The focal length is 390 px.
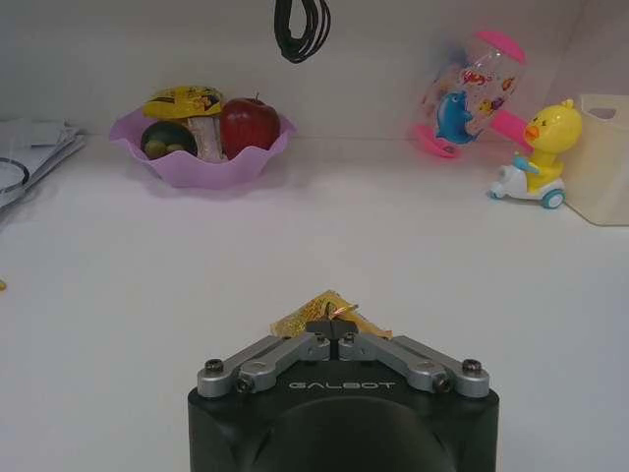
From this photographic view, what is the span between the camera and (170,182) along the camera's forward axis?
43.4 centimetres

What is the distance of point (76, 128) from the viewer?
54.5cm

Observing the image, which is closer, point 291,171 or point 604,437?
point 604,437

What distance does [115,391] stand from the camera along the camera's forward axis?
23.7 cm

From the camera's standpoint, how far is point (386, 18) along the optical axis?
0.53 meters

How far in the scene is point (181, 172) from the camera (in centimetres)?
41.6

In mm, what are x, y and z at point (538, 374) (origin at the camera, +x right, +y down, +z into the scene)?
(160, 95, 268)

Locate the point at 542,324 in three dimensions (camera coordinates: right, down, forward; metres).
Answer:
(0.186, 0.069, 0.307)

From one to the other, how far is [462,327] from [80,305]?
294 millimetres

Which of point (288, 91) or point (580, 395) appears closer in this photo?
point (580, 395)

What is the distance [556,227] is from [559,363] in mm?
208

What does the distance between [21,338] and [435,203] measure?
41.3 centimetres

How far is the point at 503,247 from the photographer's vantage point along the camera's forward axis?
15.39 inches

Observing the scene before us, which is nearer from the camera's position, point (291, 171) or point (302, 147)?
point (291, 171)

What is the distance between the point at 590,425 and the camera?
0.788ft

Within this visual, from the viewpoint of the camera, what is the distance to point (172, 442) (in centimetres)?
21.6

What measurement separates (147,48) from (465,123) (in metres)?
0.44

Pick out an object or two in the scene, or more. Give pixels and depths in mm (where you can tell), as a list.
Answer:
- small yellow packet (324, 313)
- purple fruit bowl (201, 147): 473 mm
